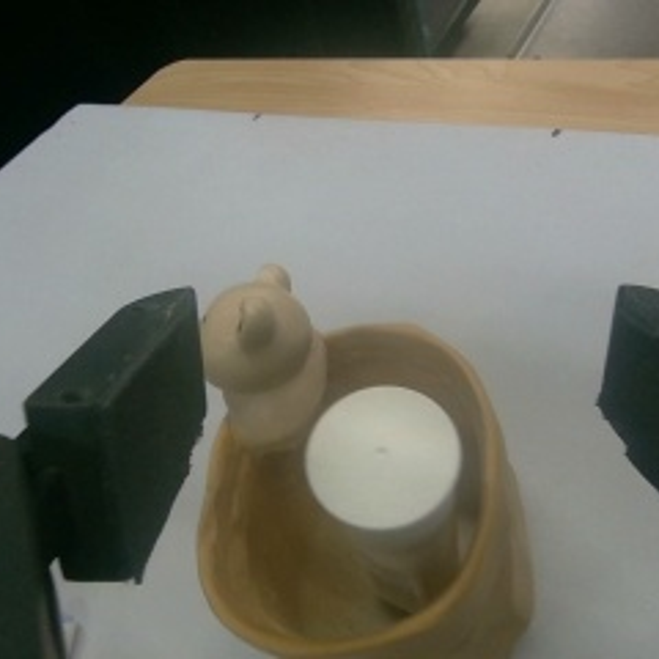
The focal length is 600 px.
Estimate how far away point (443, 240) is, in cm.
27.6
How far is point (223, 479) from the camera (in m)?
0.135
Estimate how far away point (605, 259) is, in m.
0.243
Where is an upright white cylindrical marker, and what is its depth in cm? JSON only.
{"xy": [380, 457], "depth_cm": 10.2}
